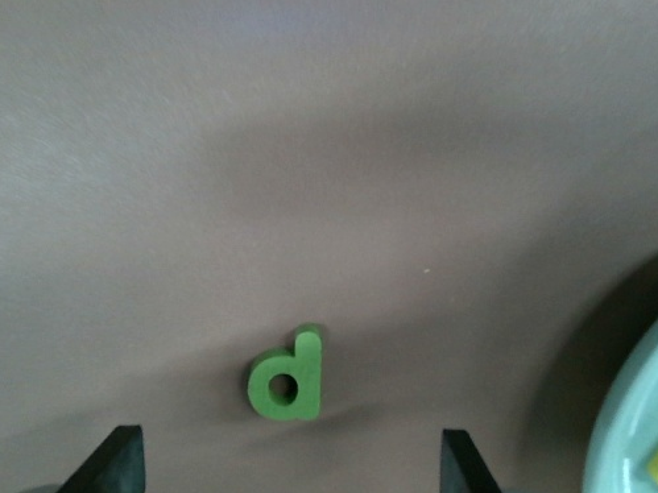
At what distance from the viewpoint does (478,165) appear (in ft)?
0.546

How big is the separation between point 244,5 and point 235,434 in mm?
143

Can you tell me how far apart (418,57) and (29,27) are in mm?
117

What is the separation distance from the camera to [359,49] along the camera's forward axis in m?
0.158

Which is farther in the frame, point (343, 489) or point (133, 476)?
point (343, 489)

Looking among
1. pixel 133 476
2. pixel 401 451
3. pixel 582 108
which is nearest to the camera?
pixel 133 476

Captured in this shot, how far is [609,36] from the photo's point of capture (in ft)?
0.525

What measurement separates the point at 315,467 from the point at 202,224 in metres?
0.098

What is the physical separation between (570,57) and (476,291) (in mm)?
81

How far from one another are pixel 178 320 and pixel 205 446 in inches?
1.91

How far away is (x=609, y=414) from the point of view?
159 millimetres

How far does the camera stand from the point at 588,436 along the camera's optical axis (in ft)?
0.619

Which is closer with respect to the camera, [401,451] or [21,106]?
[21,106]

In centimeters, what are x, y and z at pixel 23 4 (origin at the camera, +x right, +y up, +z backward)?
(-9.0, 7.1, -15.1)

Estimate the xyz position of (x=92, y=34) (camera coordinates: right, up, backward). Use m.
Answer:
(-0.071, 0.063, -0.153)

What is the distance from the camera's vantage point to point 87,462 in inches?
4.93

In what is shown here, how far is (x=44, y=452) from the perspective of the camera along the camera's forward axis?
0.181 meters

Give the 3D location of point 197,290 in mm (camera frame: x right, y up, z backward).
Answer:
(-44, -15, -171)

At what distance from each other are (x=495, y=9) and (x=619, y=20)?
0.131ft

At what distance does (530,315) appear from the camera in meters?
0.178

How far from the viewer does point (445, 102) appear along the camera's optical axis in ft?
0.531

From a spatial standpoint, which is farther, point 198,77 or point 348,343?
point 348,343

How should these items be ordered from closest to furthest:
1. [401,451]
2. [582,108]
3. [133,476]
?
[133,476], [582,108], [401,451]
